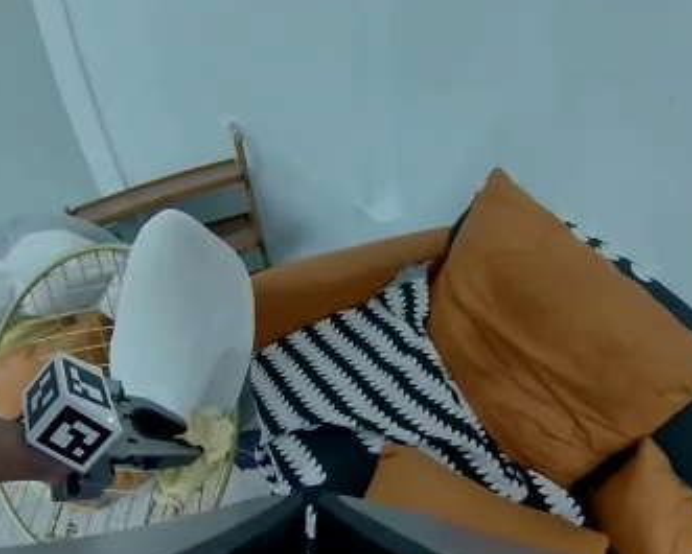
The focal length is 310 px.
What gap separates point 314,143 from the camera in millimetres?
1206

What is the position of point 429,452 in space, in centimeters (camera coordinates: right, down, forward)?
(14.4, 28.4, 46.3)

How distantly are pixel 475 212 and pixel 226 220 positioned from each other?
0.948 meters

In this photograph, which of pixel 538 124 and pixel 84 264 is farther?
pixel 538 124

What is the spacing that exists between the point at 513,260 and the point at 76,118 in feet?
4.411

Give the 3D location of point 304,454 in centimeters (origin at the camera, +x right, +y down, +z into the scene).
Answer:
(-7.0, 30.7, 48.8)

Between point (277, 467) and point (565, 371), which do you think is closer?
point (565, 371)

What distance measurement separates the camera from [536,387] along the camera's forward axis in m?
0.451

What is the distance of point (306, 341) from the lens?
2.241 feet

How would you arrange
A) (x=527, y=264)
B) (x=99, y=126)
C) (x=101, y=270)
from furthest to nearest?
1. (x=99, y=126)
2. (x=101, y=270)
3. (x=527, y=264)

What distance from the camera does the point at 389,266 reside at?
711 millimetres

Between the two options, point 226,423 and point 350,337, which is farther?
point 350,337

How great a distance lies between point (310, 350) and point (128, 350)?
0.363 m

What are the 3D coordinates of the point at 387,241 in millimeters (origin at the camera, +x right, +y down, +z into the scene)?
(98, -84, 750)

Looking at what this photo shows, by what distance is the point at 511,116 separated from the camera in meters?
0.645

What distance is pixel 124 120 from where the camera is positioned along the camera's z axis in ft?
3.040

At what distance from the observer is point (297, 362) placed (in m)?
0.645

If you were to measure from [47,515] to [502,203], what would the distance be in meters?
1.049

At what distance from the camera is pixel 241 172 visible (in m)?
0.898

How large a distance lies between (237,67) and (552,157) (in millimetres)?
982

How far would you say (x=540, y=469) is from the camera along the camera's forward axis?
1.345 feet

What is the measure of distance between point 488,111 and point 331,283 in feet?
1.795

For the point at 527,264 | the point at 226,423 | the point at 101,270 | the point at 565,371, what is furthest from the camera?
the point at 101,270
